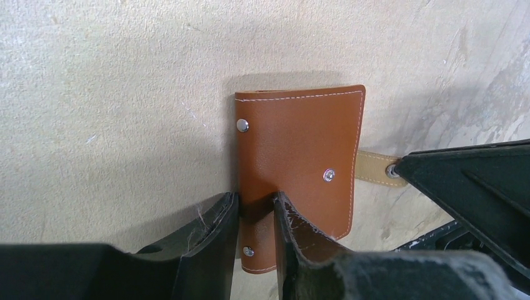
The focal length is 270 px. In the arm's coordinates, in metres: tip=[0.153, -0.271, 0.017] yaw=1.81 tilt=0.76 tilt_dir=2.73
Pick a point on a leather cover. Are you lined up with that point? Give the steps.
Leather cover: at (299, 142)
Going straight down, the gripper lands at: (255, 197)
Gap right in the picture ≈ 0.023 m
Gap up in the picture ≈ 0.030 m
Picture right, in the arm's axes = (cos(yaw), sin(yaw)) = (cos(1.81), sin(1.81)) = (-0.237, 0.972)
Picture up, in the arm's axes = (-sin(yaw), cos(yaw)) = (-0.972, -0.237)
Move = gap right × picture right + gap up × picture up = 0.023 × (-0.237, 0.972) + 0.030 × (-0.972, -0.237) = (-0.035, 0.015) m
Goal = tip + move = (0.153, -0.271) + (-0.035, 0.015) = (0.118, -0.256) m
Length of the move = √((-0.035)² + 0.015²) = 0.038 m
Lined up (within 0.02 m)? 0.038 ≥ 0.02, so no
